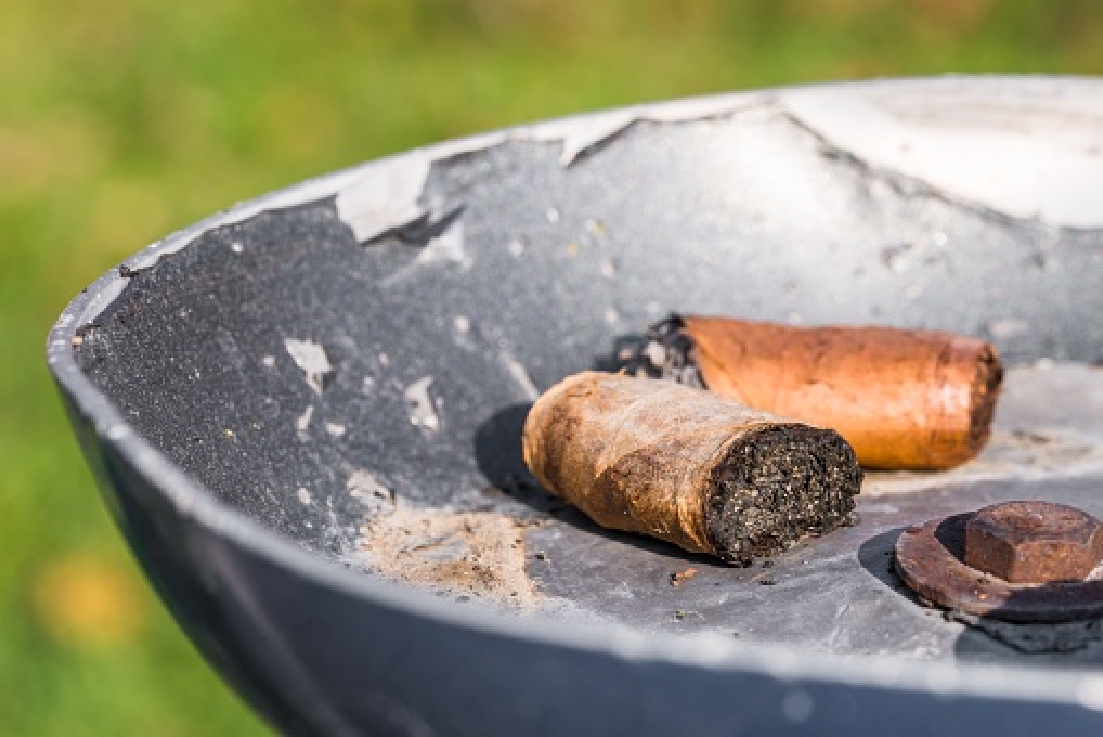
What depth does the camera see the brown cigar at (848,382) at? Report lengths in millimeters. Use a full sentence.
Along the camera's viewing axis, the brown cigar at (848,382) is 325 millimeters out.
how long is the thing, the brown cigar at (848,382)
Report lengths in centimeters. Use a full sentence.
The longest measurement of the brown cigar at (848,382) is around 4.3 centimeters.
